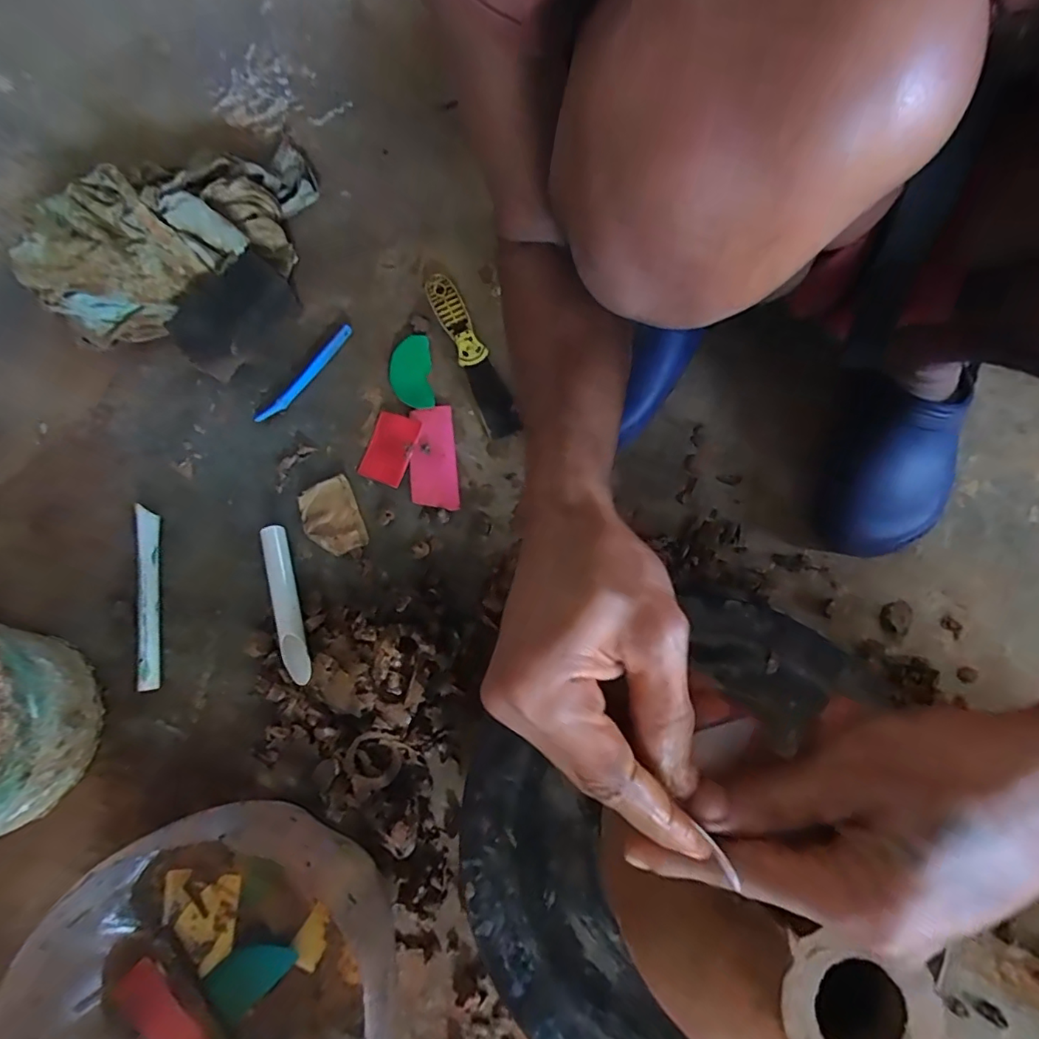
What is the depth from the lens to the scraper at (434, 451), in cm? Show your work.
Edges: (428, 408), (436, 508)
True span parallel to the image plane ≈ 10.1 cm
Span in the image = sqrt((436 - 428)^2 + (508 - 408)^2) = 100 px
Focal length ≈ 550 px
Depth = focal length * true span / span in the image = 550 * 10.1 / 100 = 55.5 cm
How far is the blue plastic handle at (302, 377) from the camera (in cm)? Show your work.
Edges: (351, 326), (258, 423)
True span parallel to the image plane ≈ 14.1 cm
Span in the image = sqrt((351 - 258)^2 + (423 - 326)^2) = 134 px
Depth = focal length * true span / span in the image = 550 * 14.1 / 134 = 57.9 cm
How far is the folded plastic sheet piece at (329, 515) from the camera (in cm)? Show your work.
Edges: (318, 482), (345, 555)
True span parallel to the image plane ≈ 7.6 cm
Span in the image = sqrt((345 - 318)^2 + (555 - 482)^2) = 78 px
Depth = focal length * true span / span in the image = 550 * 7.6 / 78 = 53.6 cm
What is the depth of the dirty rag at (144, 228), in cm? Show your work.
Edges: (23, 287), (303, 152)
True span parallel to the image plane ≈ 33.1 cm
Span in the image = sqrt((303 - 23)^2 + (287 - 152)^2) = 311 px
Depth = focal length * true span / span in the image = 550 * 33.1 / 311 = 58.5 cm
